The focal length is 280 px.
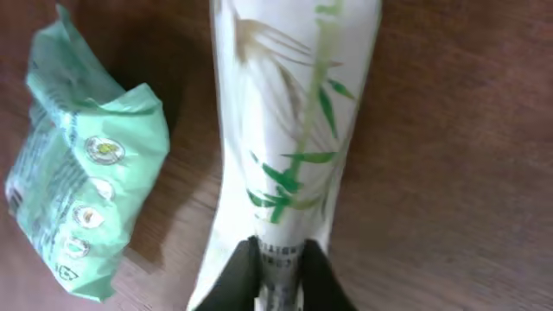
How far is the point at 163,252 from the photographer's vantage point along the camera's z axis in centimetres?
15.0

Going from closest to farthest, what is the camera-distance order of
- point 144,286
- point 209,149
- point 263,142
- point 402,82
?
1. point 263,142
2. point 402,82
3. point 209,149
4. point 144,286

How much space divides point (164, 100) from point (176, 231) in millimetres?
67

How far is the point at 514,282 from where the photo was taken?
0.10 meters

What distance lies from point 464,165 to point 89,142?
138mm

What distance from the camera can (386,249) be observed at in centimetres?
11.1

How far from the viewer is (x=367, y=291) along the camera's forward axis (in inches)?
4.58

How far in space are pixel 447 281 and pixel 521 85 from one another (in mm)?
74

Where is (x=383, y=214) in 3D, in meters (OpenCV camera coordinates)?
(0.043, 0.024, 0.110)

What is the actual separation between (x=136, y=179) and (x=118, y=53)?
0.07 meters

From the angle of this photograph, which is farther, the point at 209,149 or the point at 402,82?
the point at 209,149

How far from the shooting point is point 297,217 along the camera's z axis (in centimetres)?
7.4

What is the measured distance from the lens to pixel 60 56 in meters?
0.12

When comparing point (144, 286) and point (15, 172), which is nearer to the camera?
point (15, 172)

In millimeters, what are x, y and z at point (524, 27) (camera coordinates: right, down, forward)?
(79, -40, 88)

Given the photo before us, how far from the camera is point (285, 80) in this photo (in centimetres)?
7.5

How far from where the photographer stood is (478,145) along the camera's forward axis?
0.10 metres
